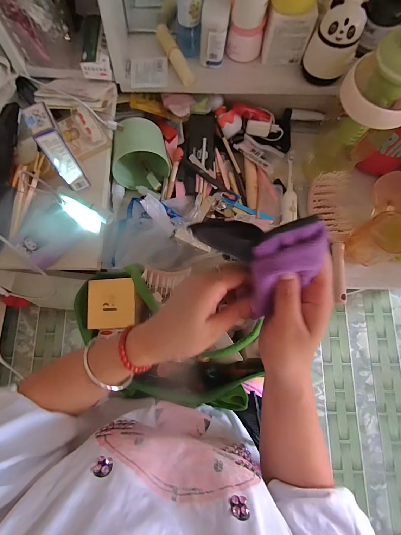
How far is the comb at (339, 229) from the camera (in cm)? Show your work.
Edge pixels: (331, 171), (337, 303)
True size ≈ 24.5 cm
Apparent size = √((337 − 331)² + (303 − 171)²) = 132 px
Focal length ≈ 250 px
Depth = focal length × true size / apparent size = 250 × 24.5 / 132 = 46.4 cm
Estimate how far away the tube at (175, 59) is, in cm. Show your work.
Edge pixels: (157, 26), (191, 85)
True size ≈ 12.1 cm
Apparent size = √((191 − 157)² + (85 − 26)²) = 68 px
Depth = focal length × true size / apparent size = 250 × 12.1 / 68 = 44.5 cm
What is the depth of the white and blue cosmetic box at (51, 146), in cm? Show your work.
Edge pixels: (31, 105), (79, 191)
True size ≈ 13.8 cm
Apparent size = √((79 − 31)² + (191 − 105)²) = 98 px
Depth = focal length × true size / apparent size = 250 × 13.8 / 98 = 35.2 cm
